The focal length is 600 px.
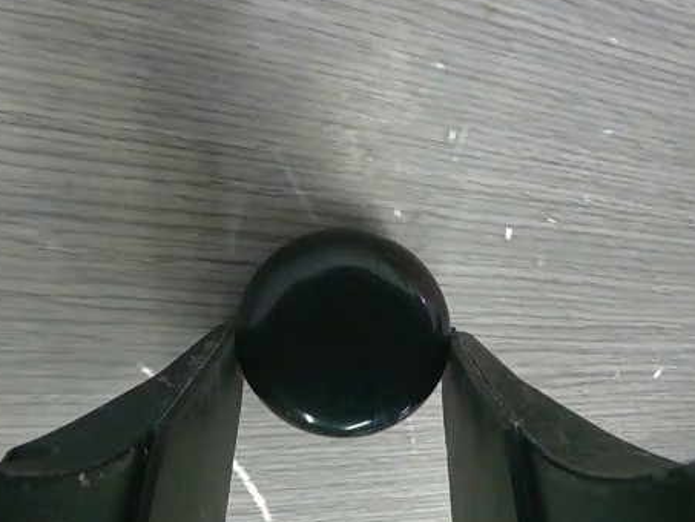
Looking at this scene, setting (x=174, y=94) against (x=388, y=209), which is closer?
(x=174, y=94)

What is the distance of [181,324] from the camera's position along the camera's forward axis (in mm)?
145

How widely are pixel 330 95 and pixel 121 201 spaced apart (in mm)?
50

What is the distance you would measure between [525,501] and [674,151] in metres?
0.13

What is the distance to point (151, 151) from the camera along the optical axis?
12.5 centimetres

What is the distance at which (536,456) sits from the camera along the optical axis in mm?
74

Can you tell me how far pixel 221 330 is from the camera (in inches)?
5.51

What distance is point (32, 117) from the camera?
11.5 centimetres

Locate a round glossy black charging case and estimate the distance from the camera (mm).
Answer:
(342, 330), 130 mm

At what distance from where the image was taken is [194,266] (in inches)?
5.49

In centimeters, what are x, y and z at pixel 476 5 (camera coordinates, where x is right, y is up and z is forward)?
(2.8, 5.6, 13.3)

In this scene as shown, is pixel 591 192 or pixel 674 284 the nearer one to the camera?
pixel 591 192

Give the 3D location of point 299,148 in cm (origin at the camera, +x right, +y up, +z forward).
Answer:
(-1.1, 2.5, 13.5)

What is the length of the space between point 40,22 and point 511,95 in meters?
0.10

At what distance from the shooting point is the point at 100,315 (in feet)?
0.45

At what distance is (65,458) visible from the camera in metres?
0.07

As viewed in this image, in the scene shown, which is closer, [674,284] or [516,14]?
[516,14]
